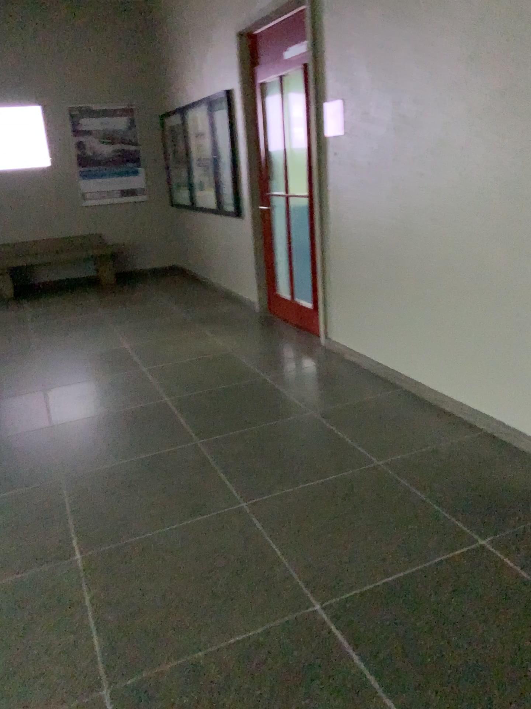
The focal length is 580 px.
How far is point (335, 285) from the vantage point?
166 inches

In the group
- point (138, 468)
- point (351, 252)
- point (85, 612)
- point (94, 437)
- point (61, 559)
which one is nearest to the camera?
point (85, 612)

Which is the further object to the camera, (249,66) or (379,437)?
(249,66)

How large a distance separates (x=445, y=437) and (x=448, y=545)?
0.88 metres

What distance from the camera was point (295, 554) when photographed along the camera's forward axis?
217cm

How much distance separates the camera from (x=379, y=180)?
3.46 metres

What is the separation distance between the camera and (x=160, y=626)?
1881 mm

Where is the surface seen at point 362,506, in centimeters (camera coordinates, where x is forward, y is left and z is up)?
(243, -41, -66)

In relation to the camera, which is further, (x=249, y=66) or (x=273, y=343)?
(x=249, y=66)

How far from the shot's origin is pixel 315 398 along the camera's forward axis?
352 cm

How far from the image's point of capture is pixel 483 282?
2.81m

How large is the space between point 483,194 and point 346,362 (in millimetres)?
1648

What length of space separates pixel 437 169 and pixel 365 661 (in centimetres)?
230

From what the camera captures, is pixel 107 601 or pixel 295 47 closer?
pixel 107 601

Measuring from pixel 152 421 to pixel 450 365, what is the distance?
171cm

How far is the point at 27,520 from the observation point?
252cm

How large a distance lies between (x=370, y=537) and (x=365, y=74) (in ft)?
8.49

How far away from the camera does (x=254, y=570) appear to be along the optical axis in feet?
6.90

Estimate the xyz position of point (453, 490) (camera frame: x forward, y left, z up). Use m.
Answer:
(2.48, -0.80, -0.61)

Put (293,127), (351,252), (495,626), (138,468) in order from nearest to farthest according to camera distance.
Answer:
(495,626)
(138,468)
(351,252)
(293,127)

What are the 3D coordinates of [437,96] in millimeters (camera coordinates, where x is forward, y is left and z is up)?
(2875, -850, 1228)

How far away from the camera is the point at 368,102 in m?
3.41

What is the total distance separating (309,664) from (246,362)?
2674 mm
